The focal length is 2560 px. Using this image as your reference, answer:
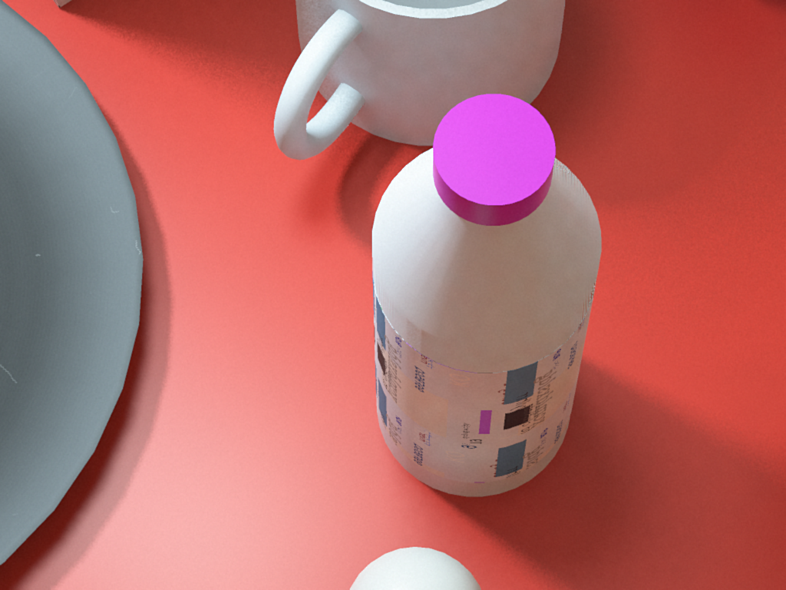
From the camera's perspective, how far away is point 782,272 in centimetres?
82.4

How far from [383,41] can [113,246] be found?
4.32 inches

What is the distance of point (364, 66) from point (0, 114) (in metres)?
0.124

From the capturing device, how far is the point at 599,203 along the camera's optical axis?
32.79 inches

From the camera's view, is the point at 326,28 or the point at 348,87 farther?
the point at 348,87

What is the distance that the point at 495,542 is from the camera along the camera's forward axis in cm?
79.2

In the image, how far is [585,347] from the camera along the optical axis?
2.674ft

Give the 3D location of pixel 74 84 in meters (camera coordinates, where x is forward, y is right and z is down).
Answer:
(0.827, -0.103, -0.068)

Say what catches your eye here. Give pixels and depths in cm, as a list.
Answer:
- mug (409, 64): 78.6 cm

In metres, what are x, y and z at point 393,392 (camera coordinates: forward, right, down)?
(0.744, 0.000, 0.028)

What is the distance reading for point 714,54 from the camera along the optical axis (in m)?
0.852

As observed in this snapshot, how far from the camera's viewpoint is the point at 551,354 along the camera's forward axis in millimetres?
692

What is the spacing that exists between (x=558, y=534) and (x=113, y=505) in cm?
13.8

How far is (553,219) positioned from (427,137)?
0.614ft

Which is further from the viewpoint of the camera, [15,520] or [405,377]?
[15,520]

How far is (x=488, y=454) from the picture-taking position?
0.757 metres

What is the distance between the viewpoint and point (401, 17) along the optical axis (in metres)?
0.758
